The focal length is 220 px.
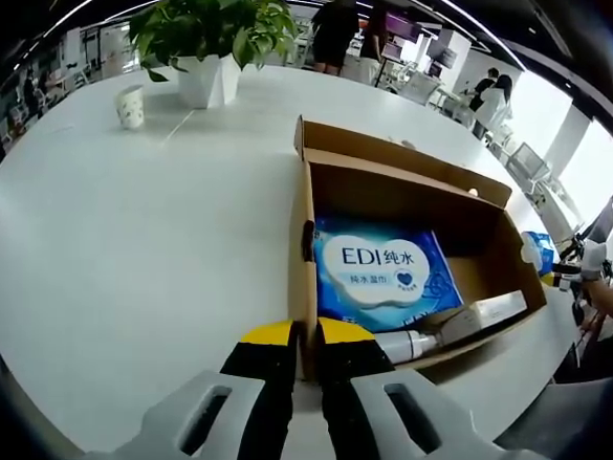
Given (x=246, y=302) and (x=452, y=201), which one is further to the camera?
(x=452, y=201)

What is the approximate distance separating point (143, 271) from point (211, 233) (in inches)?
3.41

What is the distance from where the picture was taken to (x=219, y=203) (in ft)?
0.807

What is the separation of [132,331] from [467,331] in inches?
11.84

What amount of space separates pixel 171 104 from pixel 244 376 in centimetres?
58.5

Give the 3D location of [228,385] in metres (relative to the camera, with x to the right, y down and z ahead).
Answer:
(-0.025, 0.051, 0.056)

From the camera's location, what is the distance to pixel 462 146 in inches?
24.51

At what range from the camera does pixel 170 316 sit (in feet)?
0.517

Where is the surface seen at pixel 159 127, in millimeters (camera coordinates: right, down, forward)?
(-292, -200, 332)

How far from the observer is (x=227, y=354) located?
0.499 ft

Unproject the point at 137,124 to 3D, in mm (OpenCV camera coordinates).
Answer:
(-356, -217, 322)

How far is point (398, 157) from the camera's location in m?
0.322

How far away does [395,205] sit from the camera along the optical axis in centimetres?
21.6

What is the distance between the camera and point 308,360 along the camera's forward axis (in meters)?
0.096

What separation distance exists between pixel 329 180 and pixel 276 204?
98mm

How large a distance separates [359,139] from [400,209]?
14.1 cm

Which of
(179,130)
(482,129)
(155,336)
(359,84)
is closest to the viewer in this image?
(155,336)

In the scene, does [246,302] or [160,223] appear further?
[160,223]

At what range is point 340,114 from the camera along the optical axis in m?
0.489

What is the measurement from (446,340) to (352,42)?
129.38 inches

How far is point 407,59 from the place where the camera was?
126.29 inches

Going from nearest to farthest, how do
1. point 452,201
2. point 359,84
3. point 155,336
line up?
point 155,336, point 452,201, point 359,84

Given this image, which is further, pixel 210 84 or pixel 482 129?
pixel 482 129
